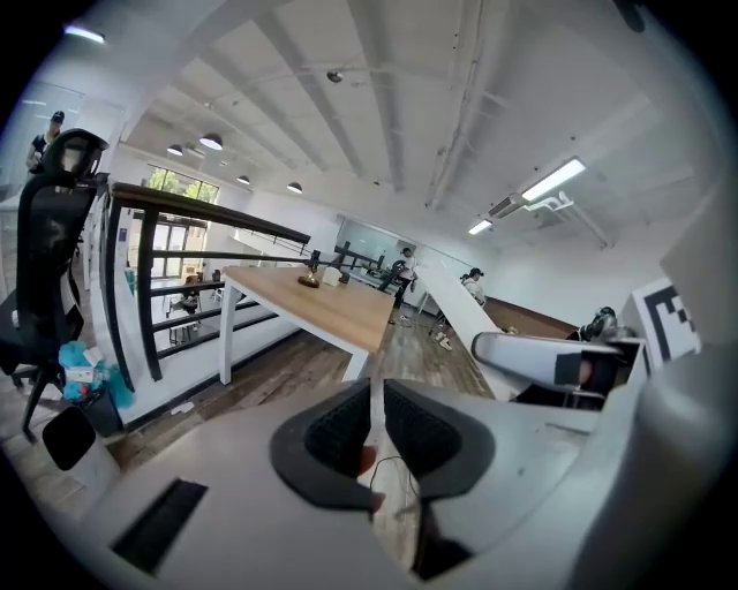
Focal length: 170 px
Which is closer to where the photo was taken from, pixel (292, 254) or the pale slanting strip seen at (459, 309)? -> pale slanting strip seen at (459, 309)
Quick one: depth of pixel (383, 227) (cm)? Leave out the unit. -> 562.6
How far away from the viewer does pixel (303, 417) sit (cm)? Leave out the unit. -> 6.1
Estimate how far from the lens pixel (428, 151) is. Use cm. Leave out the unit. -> 291.0
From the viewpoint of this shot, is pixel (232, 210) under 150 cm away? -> Yes.
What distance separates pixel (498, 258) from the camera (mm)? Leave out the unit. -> 4935
